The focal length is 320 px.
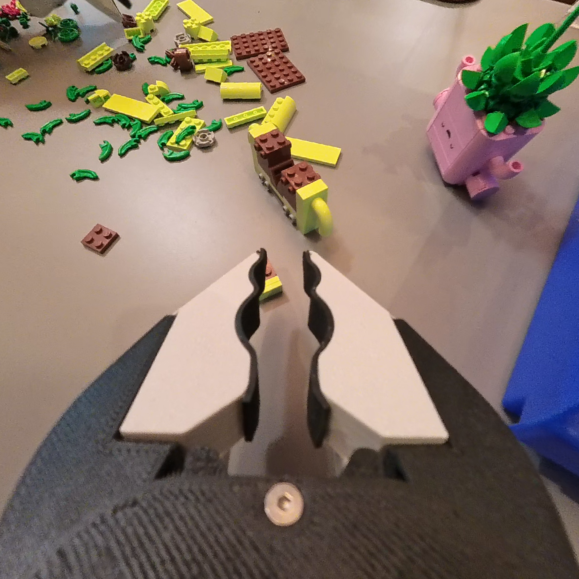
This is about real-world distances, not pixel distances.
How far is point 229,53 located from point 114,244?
0.691ft

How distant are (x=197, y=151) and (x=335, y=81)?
131 millimetres

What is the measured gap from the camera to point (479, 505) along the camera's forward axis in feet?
0.179

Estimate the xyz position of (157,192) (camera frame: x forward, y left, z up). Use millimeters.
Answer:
(216, 90, 66)

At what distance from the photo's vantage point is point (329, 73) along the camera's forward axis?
0.876ft

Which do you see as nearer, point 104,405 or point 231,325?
point 104,405

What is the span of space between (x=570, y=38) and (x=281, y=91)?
0.257m

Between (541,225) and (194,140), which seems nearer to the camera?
(541,225)

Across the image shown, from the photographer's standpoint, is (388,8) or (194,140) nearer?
(194,140)

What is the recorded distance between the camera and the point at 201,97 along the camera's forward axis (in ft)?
0.848

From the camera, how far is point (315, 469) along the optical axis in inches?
5.67

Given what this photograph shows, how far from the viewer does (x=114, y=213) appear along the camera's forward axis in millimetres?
209

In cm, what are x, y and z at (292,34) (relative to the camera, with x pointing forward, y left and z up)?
(29.4, -0.2, 23.8)

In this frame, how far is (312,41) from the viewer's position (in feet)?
0.947

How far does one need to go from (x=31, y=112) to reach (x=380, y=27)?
1.031 ft

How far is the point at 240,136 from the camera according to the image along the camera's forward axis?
237 millimetres

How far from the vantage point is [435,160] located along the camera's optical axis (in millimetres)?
222
